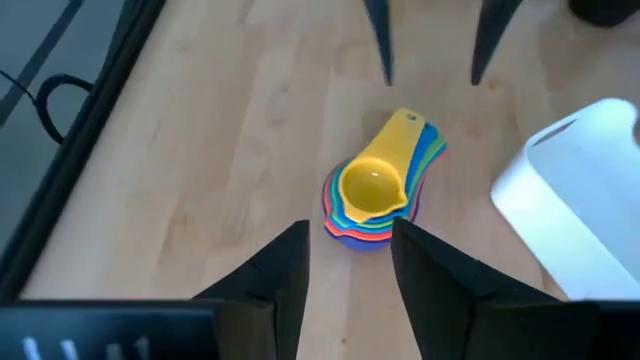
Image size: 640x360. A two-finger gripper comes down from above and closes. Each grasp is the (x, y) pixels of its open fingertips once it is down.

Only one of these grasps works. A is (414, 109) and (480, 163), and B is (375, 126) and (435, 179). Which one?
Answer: B

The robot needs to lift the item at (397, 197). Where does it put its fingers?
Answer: [[365, 144], [420, 217]]

